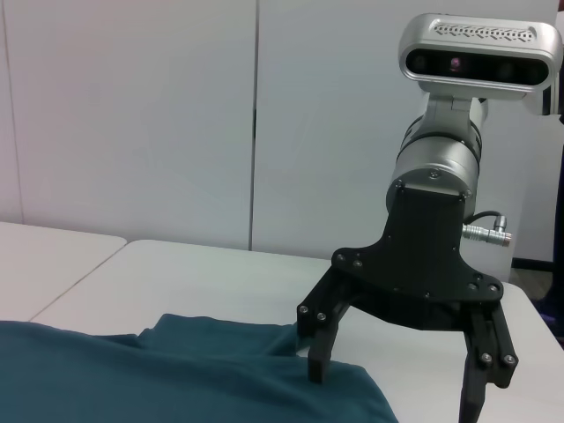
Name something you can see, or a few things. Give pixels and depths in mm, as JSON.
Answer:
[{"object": "shirt", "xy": [176, 369], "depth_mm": 503}]

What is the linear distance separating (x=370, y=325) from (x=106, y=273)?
35.9 cm

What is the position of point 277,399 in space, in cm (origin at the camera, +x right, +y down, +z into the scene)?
(0.1, 16.4, 48.0)

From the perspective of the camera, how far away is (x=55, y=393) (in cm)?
47.4

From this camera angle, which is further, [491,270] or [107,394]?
[491,270]

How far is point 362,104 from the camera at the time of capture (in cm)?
76.9

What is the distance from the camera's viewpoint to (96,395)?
475 mm

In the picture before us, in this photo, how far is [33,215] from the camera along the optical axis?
0.903 metres

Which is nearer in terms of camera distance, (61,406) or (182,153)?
(61,406)

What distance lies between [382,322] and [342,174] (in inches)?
9.73

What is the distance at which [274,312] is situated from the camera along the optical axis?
0.656 metres

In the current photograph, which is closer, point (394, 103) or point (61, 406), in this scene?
point (61, 406)

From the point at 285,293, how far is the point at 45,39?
524mm

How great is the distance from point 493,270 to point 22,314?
0.640 m

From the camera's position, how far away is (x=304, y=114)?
785mm

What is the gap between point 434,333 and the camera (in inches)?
24.88

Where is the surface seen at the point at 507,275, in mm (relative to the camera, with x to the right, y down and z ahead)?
(343, 90, 806)

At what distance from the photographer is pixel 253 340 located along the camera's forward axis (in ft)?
1.904
